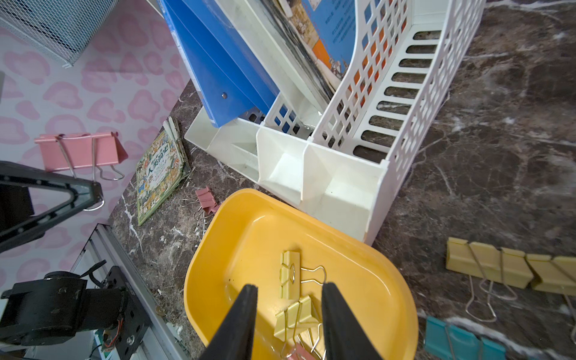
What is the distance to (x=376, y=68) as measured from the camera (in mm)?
270

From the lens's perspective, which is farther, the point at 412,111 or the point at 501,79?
the point at 501,79

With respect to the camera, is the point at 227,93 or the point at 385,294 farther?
the point at 227,93

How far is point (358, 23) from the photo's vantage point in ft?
0.69

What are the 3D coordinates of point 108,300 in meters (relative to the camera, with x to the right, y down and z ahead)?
(-0.326, 0.204, 0.369)

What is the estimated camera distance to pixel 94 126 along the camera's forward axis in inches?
21.70

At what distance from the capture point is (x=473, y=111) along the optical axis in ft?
0.76

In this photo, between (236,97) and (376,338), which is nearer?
(376,338)

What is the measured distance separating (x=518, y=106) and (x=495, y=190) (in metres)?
0.09

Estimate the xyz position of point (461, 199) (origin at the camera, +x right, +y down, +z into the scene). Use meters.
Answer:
(0.183, 0.018, 0.210)

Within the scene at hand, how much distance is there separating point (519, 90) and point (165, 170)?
0.63 metres

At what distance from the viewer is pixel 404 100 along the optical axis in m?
0.27

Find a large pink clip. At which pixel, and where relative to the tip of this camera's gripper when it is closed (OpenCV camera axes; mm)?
(80, 152), offset (-156, -70, 58)

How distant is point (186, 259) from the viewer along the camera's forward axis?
0.37 meters

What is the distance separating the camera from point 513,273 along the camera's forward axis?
16.1 cm

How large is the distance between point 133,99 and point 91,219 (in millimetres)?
351

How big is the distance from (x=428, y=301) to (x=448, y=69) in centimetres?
23.5

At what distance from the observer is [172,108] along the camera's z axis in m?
0.65

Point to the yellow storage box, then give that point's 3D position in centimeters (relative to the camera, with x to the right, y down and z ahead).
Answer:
[250,233], at (-5.6, 7.7, 31.5)
